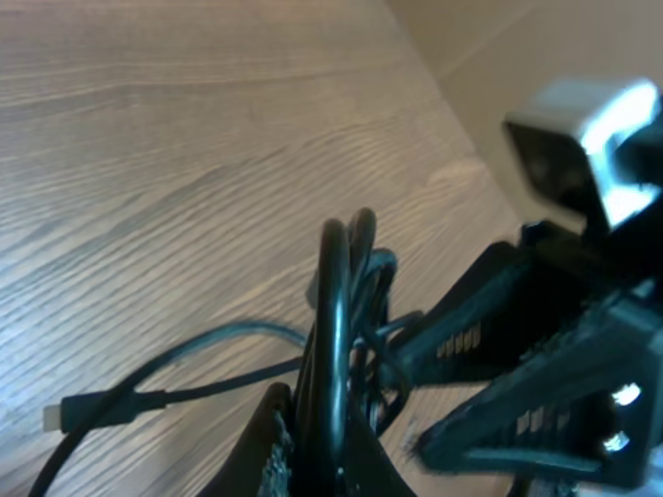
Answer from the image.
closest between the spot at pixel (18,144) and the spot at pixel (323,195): spot at pixel (18,144)
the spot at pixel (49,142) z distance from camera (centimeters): 33.4
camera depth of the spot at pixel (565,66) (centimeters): 75.7
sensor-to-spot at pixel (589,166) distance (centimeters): 13.9
